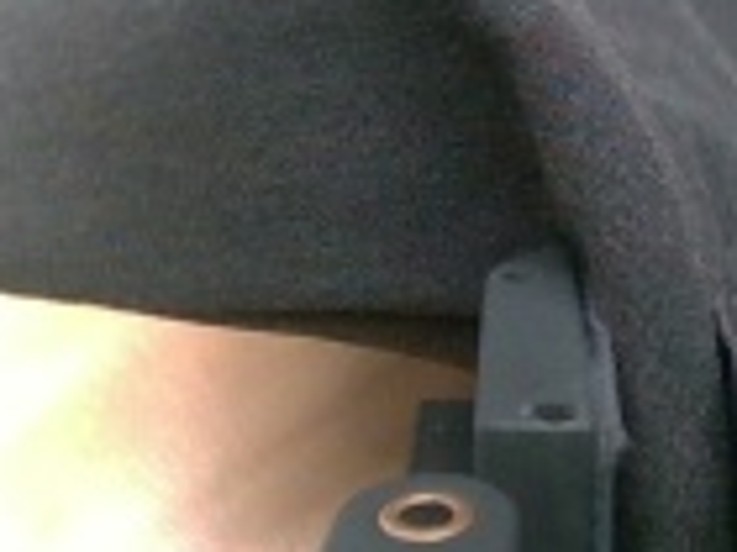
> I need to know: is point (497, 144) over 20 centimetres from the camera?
nope
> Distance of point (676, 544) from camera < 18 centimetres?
yep
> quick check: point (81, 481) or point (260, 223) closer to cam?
point (260, 223)
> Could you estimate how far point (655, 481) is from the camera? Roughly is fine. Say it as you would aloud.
nine centimetres
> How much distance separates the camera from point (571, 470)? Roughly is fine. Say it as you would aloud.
eight centimetres
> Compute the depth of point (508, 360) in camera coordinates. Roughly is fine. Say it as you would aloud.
nine centimetres
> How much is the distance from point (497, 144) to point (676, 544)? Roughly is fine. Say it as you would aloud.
four centimetres
